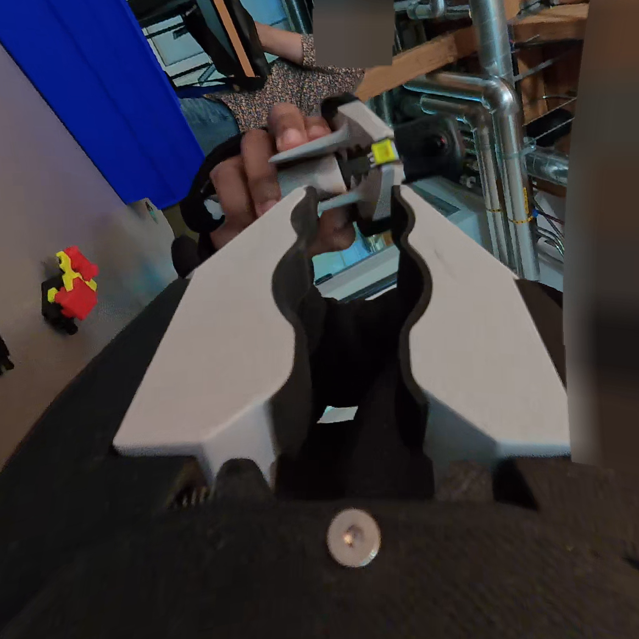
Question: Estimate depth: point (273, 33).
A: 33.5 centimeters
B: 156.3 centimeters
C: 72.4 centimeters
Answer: B

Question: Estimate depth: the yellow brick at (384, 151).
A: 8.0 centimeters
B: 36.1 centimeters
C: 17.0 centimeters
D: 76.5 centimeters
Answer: C

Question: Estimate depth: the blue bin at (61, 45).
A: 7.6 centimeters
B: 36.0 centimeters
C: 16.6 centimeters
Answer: B

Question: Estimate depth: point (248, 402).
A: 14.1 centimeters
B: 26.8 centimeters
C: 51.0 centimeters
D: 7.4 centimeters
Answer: D

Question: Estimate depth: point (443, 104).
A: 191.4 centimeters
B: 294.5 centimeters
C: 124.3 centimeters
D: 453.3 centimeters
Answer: B

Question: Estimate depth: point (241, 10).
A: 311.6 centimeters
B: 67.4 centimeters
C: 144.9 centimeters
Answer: C

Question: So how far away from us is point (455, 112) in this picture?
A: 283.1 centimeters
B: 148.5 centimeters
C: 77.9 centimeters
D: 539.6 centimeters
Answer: A

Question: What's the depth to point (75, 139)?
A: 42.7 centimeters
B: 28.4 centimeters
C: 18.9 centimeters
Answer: A

